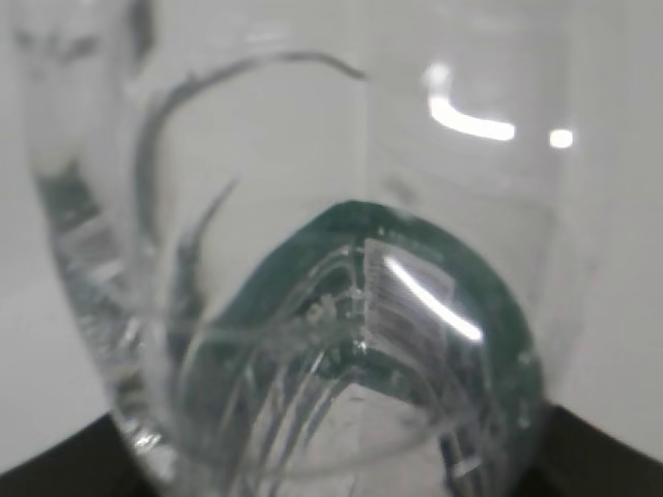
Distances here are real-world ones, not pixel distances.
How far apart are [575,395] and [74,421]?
0.294 meters

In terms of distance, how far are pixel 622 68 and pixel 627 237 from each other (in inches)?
4.47

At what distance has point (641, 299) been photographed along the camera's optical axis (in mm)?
286

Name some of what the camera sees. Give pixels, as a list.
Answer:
- bottle [310, 289]

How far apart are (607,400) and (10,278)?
12.43 inches

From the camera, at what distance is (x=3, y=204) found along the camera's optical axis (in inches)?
9.73

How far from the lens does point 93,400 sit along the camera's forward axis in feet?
1.087

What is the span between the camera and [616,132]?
318mm

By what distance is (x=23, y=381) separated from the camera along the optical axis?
10.76 inches

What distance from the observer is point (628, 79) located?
32.5 cm

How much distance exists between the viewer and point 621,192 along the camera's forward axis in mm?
306

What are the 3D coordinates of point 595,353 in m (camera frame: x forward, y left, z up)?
(0.284, -0.145, -0.069)

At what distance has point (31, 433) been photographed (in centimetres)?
28.3

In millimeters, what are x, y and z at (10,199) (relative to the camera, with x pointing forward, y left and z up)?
(250, 158, 15)

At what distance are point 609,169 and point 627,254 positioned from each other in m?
0.054
